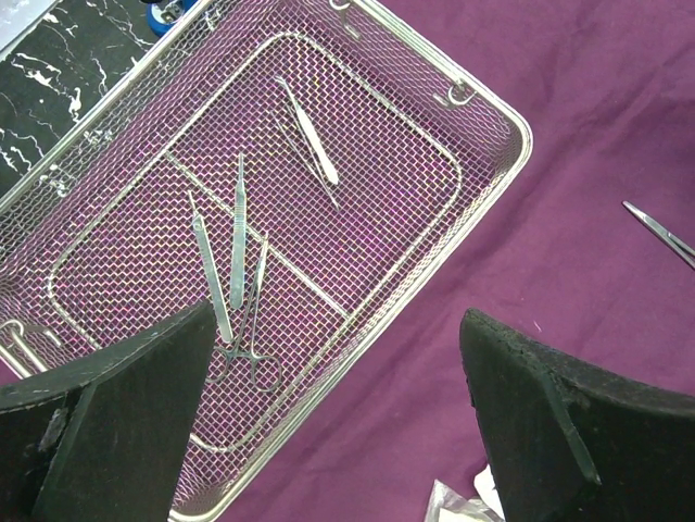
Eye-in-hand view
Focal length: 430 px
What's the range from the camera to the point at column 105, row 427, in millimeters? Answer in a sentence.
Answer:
The point at column 105, row 427 appears at a camera distance of 82 millimeters.
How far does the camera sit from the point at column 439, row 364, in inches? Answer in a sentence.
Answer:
The estimated depth of the point at column 439, row 364 from the camera is 13.1 inches.
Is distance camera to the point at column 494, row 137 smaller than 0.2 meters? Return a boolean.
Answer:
false
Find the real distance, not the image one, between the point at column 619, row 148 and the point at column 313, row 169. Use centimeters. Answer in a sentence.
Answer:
From the point at column 619, row 148 to the point at column 313, row 169 it is 25.8 centimeters.
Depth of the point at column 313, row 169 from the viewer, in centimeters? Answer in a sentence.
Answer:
The point at column 313, row 169 is at a depth of 35.2 centimeters.
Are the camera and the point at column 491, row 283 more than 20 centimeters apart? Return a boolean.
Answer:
true
